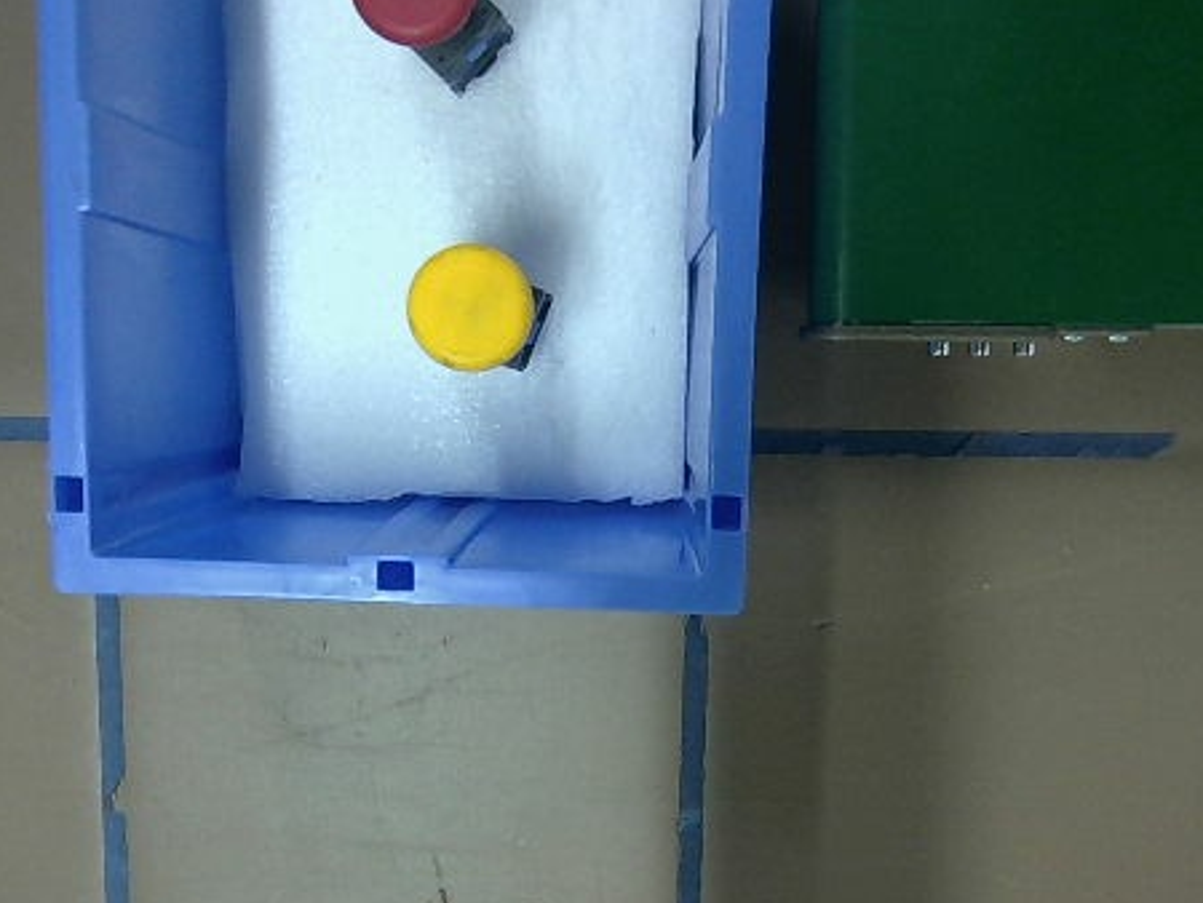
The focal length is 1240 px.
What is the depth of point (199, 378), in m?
0.435
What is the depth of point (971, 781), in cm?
50.7
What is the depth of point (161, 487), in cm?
40.8
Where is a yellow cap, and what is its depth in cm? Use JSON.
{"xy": [469, 300], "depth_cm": 37.6}
